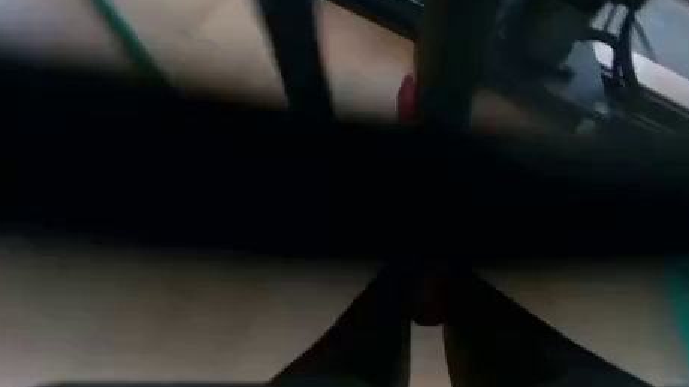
Less than 13 cm from the camera: is that where the short red stretch at (425, 299) is? Yes
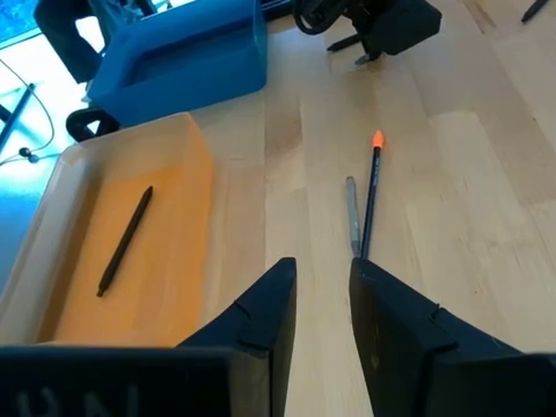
Less than 30 cm from the camera: is that where the point at (97, 195) is? No
